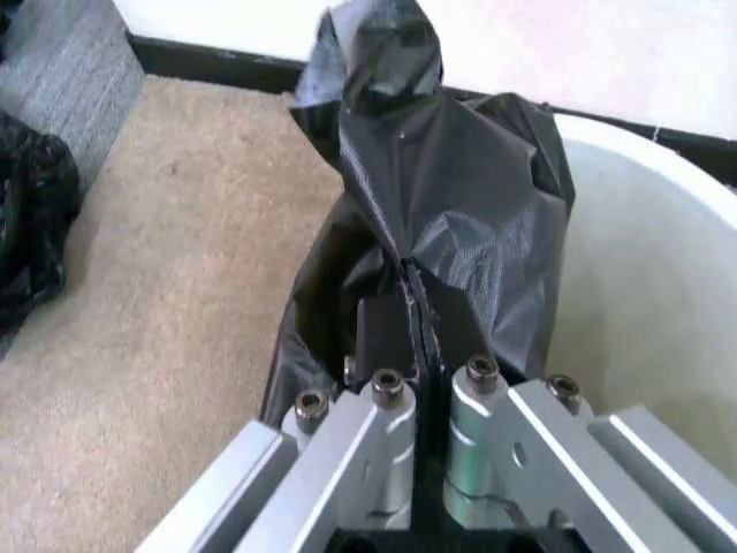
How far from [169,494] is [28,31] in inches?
29.96

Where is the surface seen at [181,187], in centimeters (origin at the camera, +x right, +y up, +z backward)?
(-28.5, 10.2, -57.0)

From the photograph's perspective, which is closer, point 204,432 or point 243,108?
point 204,432

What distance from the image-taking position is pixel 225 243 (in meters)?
0.532

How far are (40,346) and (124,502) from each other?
21.6 centimetres

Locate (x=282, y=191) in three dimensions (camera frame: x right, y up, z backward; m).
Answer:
(-0.125, 0.093, -0.551)

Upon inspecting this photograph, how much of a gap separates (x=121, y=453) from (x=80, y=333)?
14.9 cm

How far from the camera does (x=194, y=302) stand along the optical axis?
503 mm

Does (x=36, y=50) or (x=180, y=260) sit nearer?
(x=180, y=260)

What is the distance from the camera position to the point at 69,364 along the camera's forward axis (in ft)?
1.576

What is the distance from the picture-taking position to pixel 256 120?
597mm

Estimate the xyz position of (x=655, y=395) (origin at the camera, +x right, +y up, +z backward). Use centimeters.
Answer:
(20.2, -6.3, -26.1)

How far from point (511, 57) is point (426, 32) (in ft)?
1.135

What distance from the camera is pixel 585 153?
0.214 m

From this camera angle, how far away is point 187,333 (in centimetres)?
48.7

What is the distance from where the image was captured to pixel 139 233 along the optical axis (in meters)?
0.549

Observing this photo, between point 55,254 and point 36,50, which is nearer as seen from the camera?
point 55,254

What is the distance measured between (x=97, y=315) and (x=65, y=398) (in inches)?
3.38

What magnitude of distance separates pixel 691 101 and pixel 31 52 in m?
1.061

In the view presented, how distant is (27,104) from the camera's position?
0.653 meters

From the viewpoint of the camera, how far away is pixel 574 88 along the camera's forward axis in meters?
0.463
